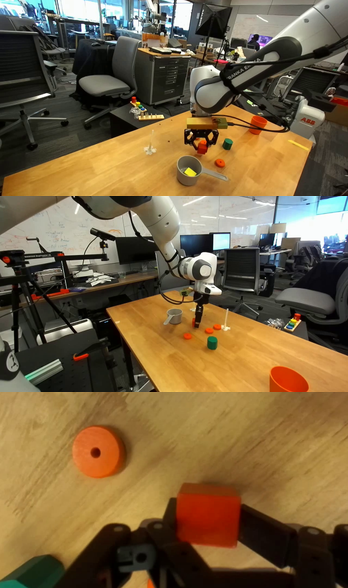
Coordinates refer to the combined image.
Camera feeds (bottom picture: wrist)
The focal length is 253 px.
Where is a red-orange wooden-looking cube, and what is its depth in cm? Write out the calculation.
Position in the image: (208, 522)
Edge pixels: (176, 511), (239, 518)
Size in the image = sqrt((239 - 176)^2 + (518 - 511)^2) = 63 px
True size: about 3.4 cm
Distance from the camera = focal length * true size / size in the image = 253 * 3.4 / 63 = 13.7 cm
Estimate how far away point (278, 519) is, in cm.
17.3
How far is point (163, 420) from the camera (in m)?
0.174
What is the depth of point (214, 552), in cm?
18.6
